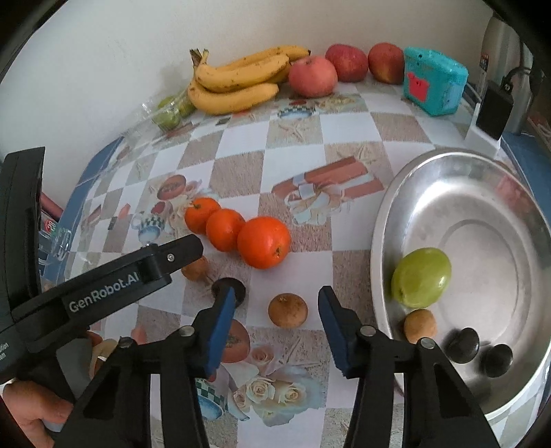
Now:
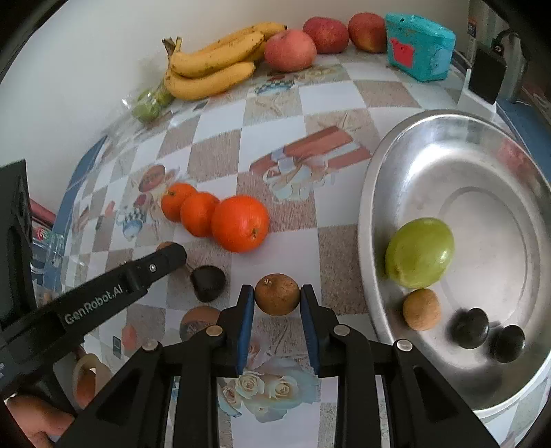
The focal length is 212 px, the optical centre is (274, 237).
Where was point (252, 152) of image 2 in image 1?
[274, 175]
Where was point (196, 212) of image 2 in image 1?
[222, 227]
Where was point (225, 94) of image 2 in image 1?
[248, 113]
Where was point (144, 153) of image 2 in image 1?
[164, 161]
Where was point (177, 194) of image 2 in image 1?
[202, 207]
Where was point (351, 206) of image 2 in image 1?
[363, 233]
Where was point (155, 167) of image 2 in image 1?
[175, 176]
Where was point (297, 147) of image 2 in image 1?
[317, 174]
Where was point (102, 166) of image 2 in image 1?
[117, 167]
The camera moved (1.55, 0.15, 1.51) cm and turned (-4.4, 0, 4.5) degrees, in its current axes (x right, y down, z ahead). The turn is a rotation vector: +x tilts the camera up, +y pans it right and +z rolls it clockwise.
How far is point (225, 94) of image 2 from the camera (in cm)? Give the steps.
In image 1: (248, 113)
Lens distortion: too large to triangulate
Depth ≈ 24.7 cm
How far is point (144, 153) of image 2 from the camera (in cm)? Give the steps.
In image 1: (164, 161)
Lens distortion: too large to triangulate
Depth ≈ 26.2 cm
